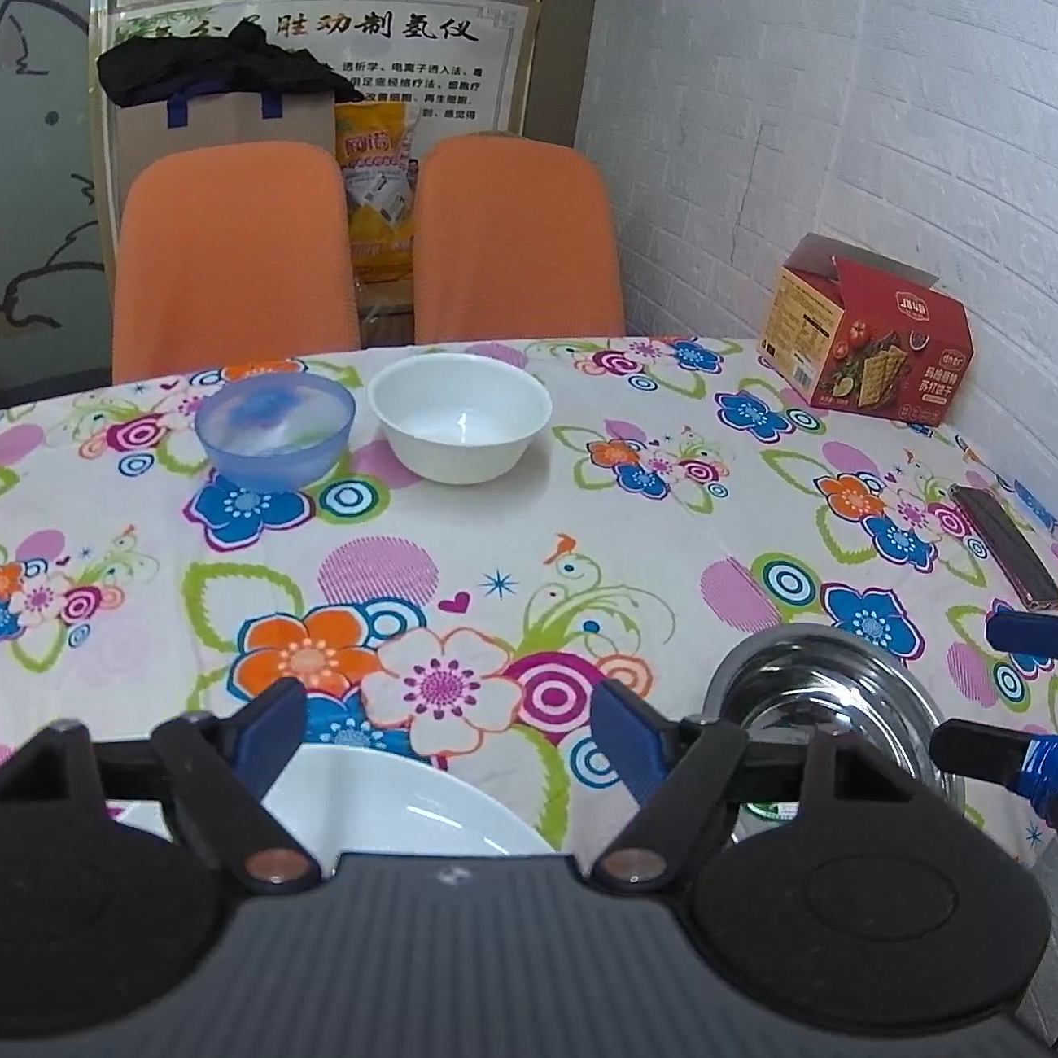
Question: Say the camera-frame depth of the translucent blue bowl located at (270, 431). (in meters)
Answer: 0.389 meters

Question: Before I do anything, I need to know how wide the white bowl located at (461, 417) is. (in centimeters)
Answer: 10.8 centimeters

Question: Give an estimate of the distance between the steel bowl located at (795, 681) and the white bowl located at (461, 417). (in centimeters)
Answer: 28.0 centimeters

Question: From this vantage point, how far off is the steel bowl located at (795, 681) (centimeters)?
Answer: 25.1 centimeters

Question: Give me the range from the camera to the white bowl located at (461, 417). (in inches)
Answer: 16.6 inches

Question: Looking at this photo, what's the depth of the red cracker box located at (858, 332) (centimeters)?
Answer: 46.9 centimeters

